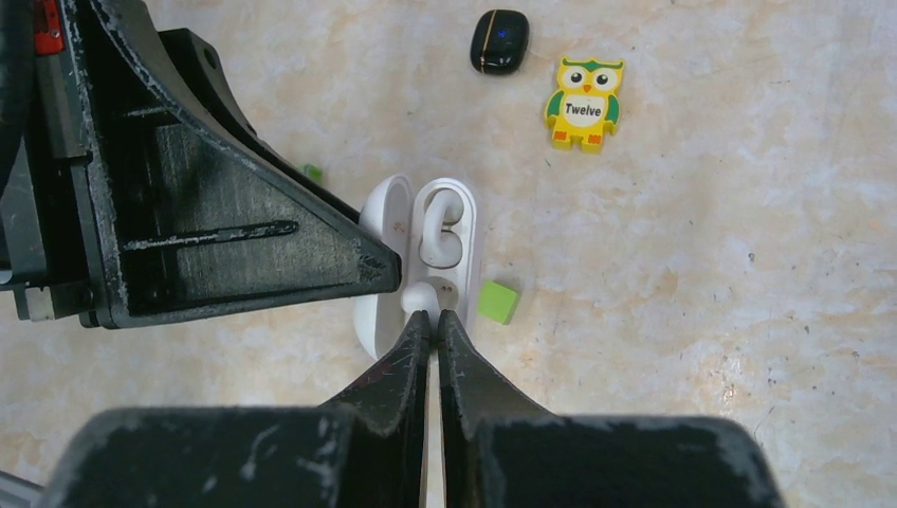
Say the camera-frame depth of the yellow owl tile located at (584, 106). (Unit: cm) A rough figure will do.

34cm

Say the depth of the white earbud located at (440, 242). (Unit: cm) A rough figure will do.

16cm

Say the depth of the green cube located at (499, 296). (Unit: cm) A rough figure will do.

33cm

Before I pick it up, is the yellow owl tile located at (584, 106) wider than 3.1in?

no

